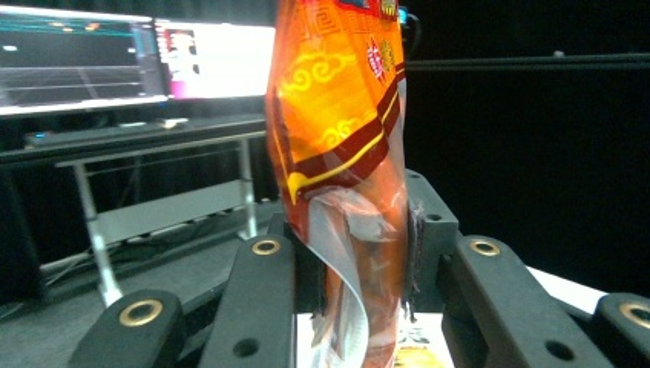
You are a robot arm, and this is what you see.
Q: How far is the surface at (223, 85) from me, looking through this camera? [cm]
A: Approximately 163.6 cm.
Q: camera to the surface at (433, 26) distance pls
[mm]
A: Around 1331 mm.
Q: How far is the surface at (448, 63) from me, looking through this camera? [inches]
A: Estimated at 48.9 in.
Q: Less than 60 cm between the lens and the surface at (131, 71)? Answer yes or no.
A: no
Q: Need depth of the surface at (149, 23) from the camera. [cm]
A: The depth is 140.5 cm.
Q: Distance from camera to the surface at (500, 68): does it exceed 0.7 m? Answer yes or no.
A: yes
